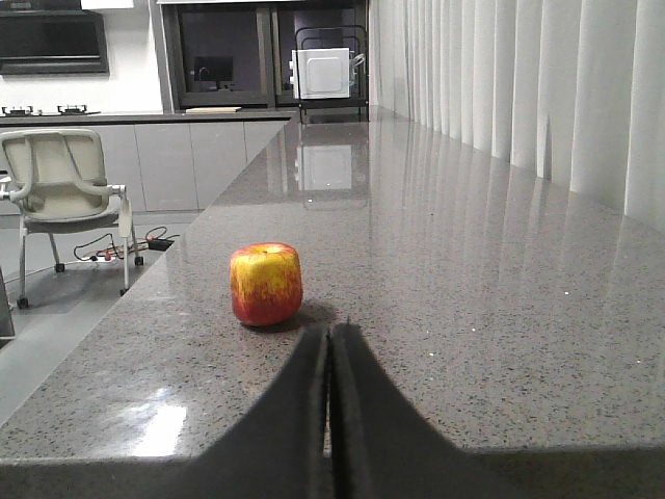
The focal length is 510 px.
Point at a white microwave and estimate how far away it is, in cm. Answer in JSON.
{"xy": [322, 72], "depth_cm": 274.9}
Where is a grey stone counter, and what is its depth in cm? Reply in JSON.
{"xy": [489, 313], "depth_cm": 46.6}
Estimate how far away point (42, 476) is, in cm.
29.8
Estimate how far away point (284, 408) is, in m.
0.080
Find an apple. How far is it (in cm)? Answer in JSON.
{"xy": [266, 284], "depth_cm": 43.1}
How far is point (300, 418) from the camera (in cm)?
7.7
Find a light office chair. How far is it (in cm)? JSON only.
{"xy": [61, 177], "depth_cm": 251.1}
